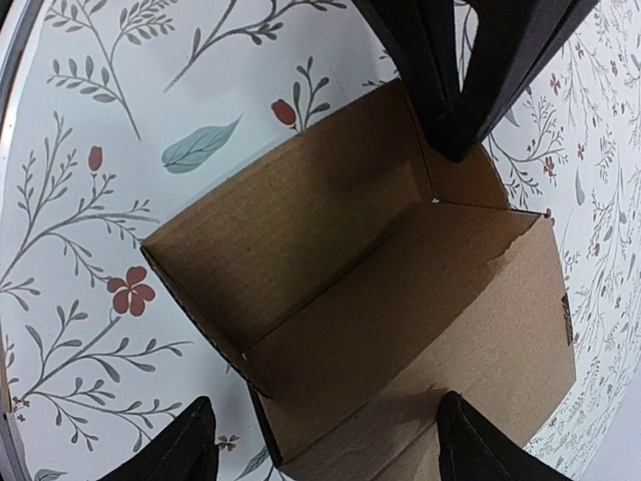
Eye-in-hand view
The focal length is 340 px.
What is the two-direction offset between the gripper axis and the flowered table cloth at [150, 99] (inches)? 2.4in to the left and 3.5in up
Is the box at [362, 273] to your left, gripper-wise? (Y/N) N
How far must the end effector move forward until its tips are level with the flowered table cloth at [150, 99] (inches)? approx. 2.0in
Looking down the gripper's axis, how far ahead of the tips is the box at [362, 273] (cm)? approx. 4.6cm
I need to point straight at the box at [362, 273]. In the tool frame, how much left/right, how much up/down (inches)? 0.5in to the right and 0.9in up
